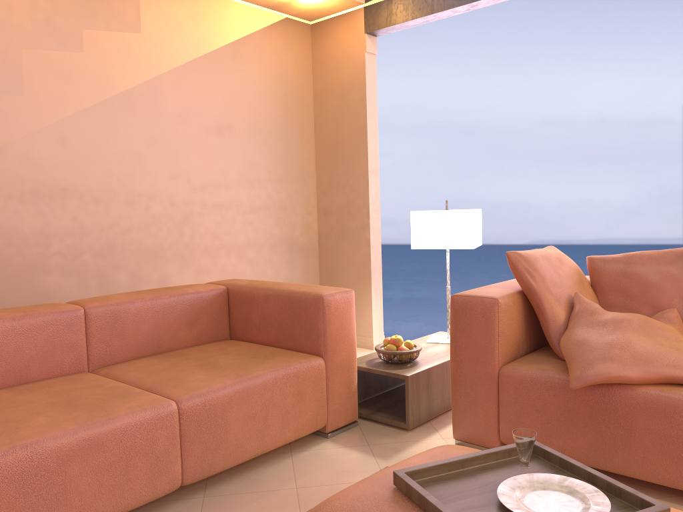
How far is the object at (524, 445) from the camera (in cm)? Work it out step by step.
Endpoints: (524, 428), (524, 467)
Real span: about 10.0 cm
Apparent span = 467 - 428 = 39 px
Focal length: about 590 px
Depth = focal length * real span / apparent span = 590 * 10.0 / 39 = 151.3 cm
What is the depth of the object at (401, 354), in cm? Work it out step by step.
Endpoints: (374, 349), (421, 349)
Real span: about 23.5 cm
Apparent span = 421 - 374 = 47 px
Depth = focal length * real span / apparent span = 590 * 23.5 / 47 = 295.0 cm
